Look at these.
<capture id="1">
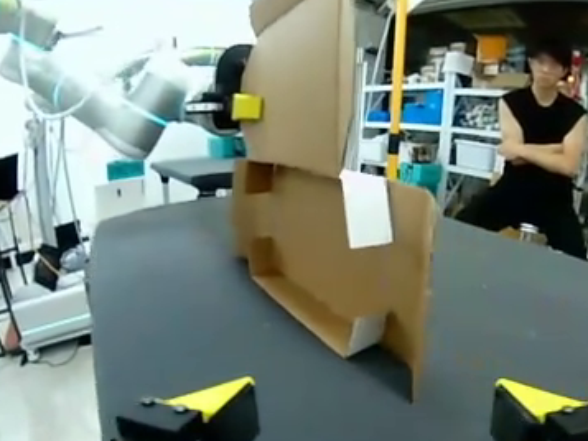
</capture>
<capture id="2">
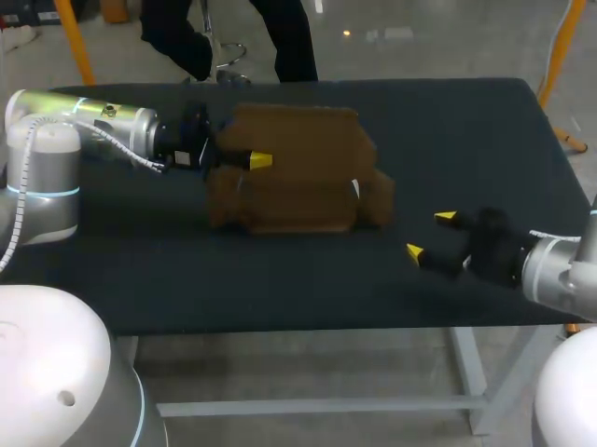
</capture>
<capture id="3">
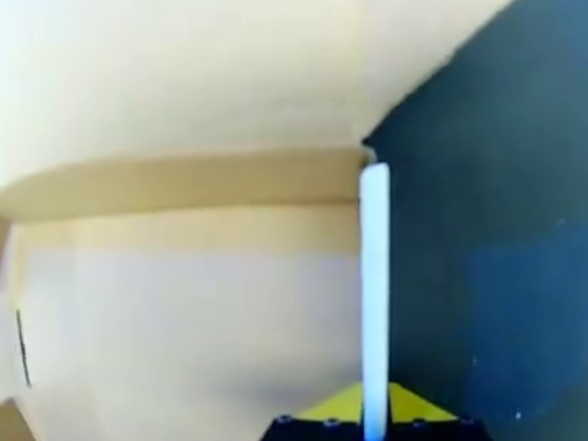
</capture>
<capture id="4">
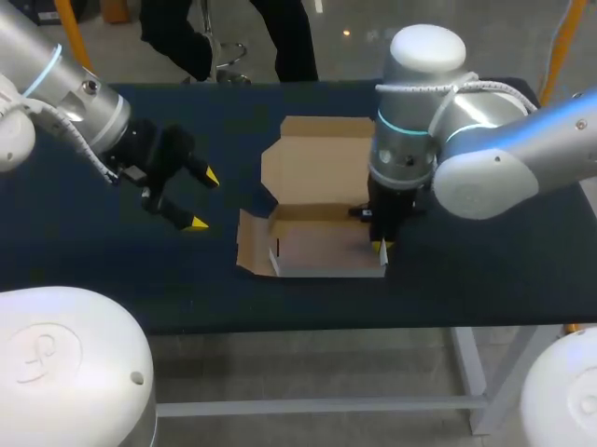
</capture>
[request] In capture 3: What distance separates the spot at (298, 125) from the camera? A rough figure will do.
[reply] 0.1 m
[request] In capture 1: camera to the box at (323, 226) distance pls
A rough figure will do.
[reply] 0.3 m
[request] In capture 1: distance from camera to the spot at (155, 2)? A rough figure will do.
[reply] 2.7 m
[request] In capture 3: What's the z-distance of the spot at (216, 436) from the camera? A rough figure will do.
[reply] 0.1 m
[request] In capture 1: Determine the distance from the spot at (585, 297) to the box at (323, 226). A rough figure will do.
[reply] 0.4 m
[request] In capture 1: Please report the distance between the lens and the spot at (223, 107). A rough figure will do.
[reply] 0.4 m
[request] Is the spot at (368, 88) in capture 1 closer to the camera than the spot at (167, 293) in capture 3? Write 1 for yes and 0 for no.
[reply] 0
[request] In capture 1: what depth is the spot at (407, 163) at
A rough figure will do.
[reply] 2.9 m
